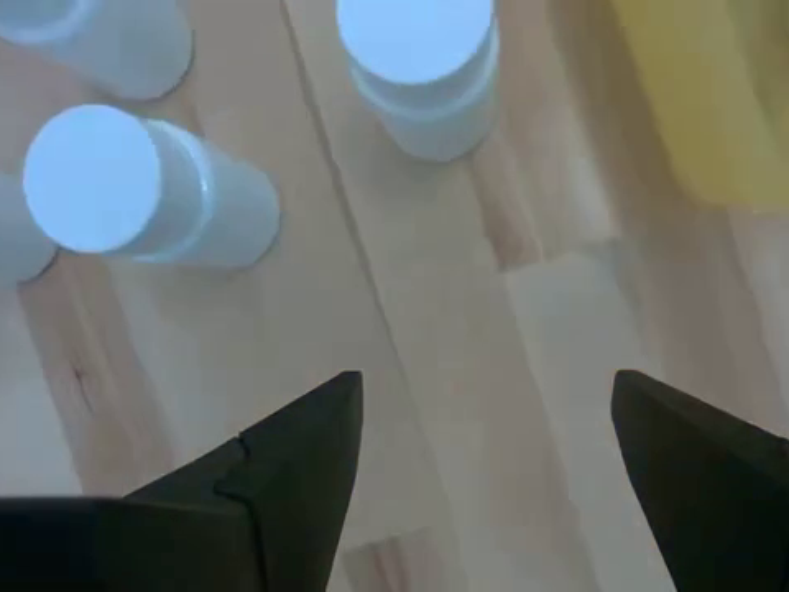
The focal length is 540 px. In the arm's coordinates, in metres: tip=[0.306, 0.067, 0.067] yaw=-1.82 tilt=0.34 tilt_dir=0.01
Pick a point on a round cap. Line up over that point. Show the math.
Round cap: pixel (413, 40)
Spot straight below the gripper: (490, 344)
Error right in the picture ≈ -0.017 m
Error up in the picture ≈ 0.076 m
Picture right, in the arm's axes = (cos(yaw), sin(yaw)) = (cos(-1.82), sin(-1.82)) = (-0.247, -0.969)
Picture up, in the arm's axes = (-sin(yaw), cos(yaw)) = (0.969, -0.247)
Move = error right × picture right + error up × picture up = -0.017 × (-0.247, -0.969) + 0.076 × (0.969, -0.247) = (0.078, -0.002) m
New position = tip + move = (0.306, 0.067) + (0.078, -0.002) = (0.384, 0.065) m
Distance to move = √(0.078² + (-0.002)²) = 0.078 m
Lined up before the move (within 0.02 m)? 0.078 ≥ 0.02, so no
